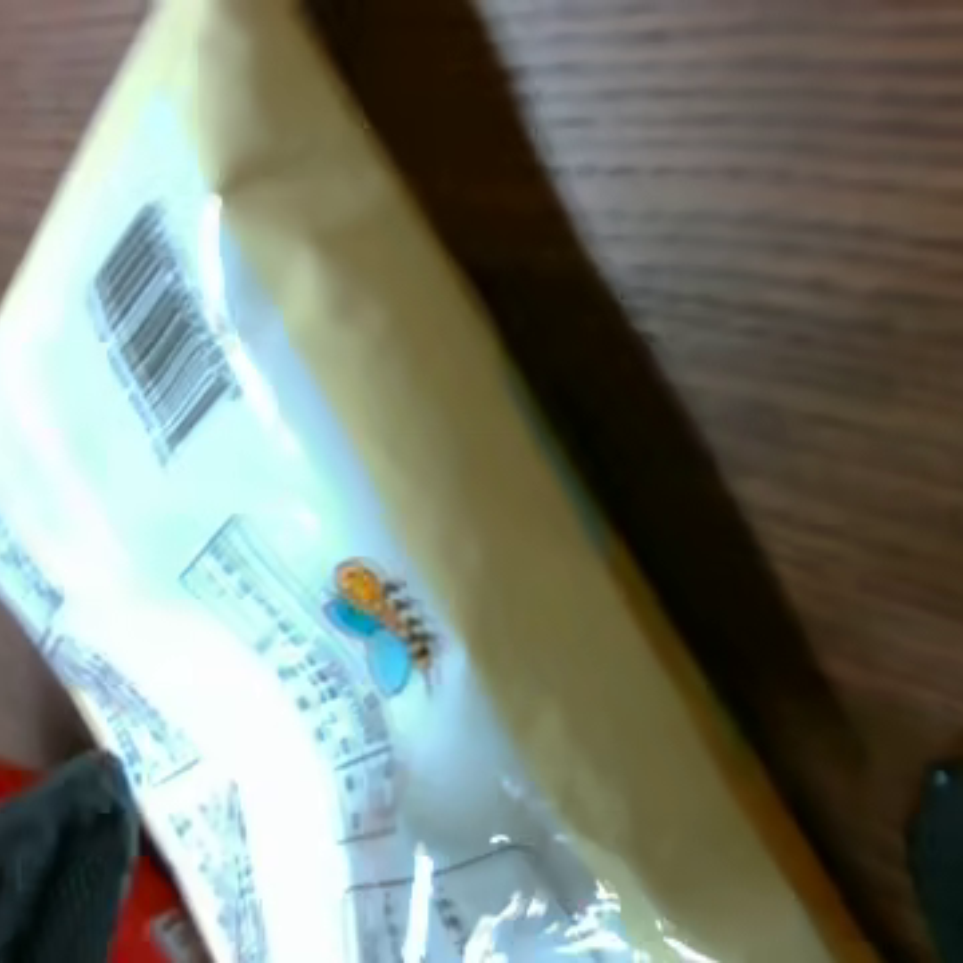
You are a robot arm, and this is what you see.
Q: Pushing the barcode at 161,338 away from the packet at 373,536: right or left, camera view?
A: left
Q: If y coordinates were measured upward from the bottom edge of the photo, which of the barcode at 161,338 or the packet at 373,536 would have the smaller y?
A: the packet
Q: To set a cup down right next to the barcode at 161,338, which side of the image should it go on, right or left?
A: left
